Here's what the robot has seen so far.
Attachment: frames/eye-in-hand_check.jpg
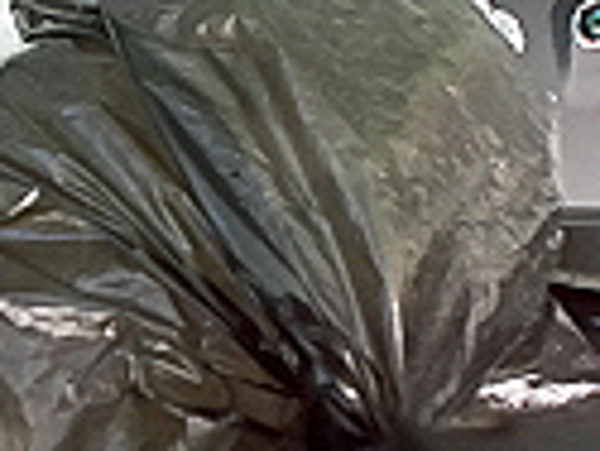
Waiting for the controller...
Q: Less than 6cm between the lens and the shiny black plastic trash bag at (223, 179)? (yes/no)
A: no
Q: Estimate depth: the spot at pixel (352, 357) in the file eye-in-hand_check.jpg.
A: Roughly 11.6cm.
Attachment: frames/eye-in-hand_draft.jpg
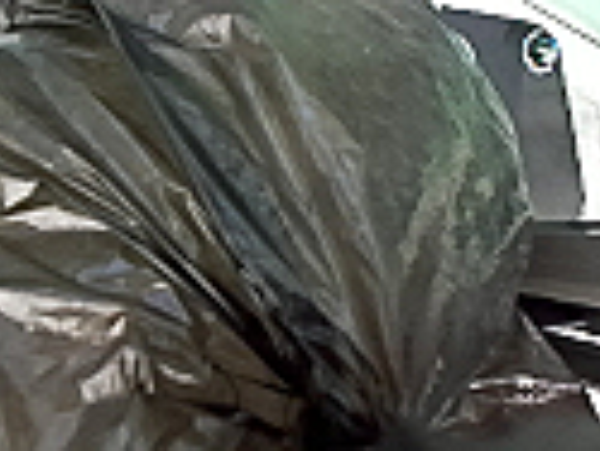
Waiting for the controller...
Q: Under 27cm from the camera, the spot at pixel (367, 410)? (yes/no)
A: yes
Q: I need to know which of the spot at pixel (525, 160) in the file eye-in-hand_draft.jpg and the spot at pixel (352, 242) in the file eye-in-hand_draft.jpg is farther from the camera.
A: I think the spot at pixel (525, 160) in the file eye-in-hand_draft.jpg.
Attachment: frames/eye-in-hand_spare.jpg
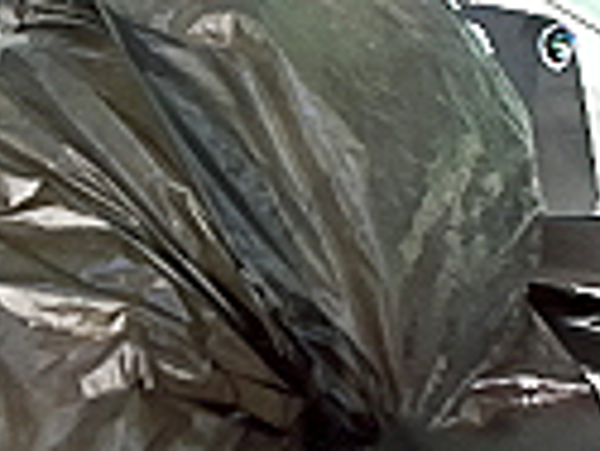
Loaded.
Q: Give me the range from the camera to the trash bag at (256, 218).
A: 12.7cm, roughly.
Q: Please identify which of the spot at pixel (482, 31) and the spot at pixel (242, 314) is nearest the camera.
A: That would be the spot at pixel (242, 314).
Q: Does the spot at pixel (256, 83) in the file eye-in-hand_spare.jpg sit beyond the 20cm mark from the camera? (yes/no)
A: no
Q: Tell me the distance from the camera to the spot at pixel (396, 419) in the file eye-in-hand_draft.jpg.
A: The camera is 12.0cm from the spot at pixel (396, 419) in the file eye-in-hand_draft.jpg.
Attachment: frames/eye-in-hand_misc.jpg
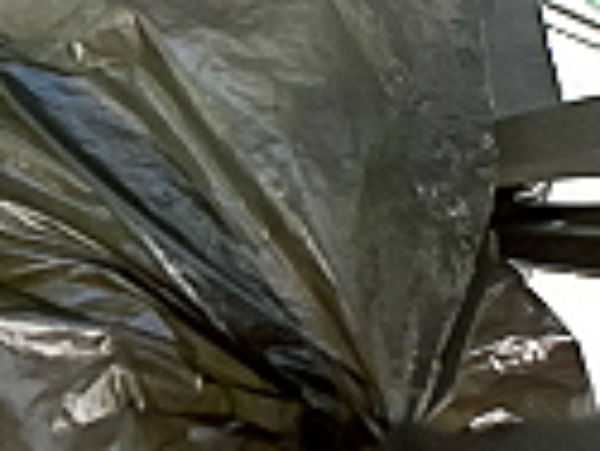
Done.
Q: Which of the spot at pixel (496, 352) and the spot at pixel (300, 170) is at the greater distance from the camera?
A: That's the spot at pixel (496, 352).
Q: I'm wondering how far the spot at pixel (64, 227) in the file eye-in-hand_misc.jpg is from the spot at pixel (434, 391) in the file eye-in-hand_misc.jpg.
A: My estimate is 11.9cm.
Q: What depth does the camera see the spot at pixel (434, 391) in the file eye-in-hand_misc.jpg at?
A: It's 12.6cm away.
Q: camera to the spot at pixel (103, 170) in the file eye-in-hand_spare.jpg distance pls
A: The depth is 13.0cm.
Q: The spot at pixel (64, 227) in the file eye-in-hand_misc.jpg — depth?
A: Maybe 12.8cm.
